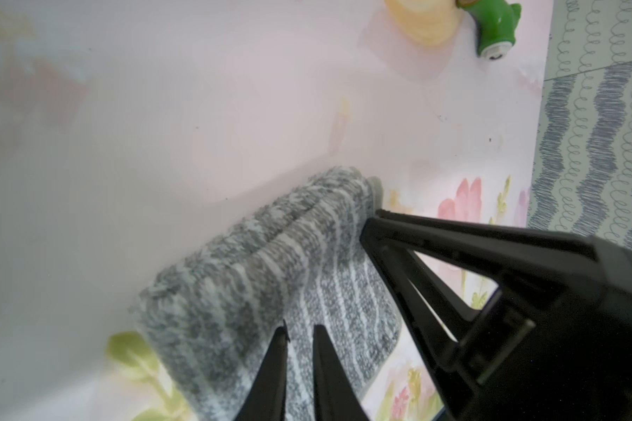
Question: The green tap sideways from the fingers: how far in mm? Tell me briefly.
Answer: 165 mm right, approximately.

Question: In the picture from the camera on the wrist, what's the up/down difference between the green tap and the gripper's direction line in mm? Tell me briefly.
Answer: 133 mm up.

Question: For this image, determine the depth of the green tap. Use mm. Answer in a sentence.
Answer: Its depth is about 200 mm.

